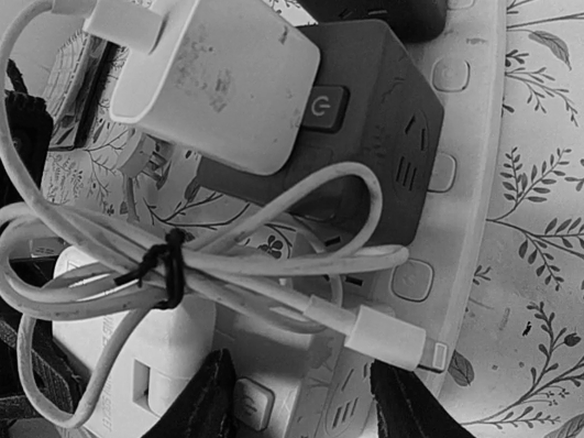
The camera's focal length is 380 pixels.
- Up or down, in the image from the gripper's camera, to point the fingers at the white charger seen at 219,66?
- up
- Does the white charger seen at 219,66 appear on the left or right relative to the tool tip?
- left
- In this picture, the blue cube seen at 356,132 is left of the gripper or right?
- right
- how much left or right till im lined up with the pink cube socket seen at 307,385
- 0.1 cm right
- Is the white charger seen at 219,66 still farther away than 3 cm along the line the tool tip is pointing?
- no
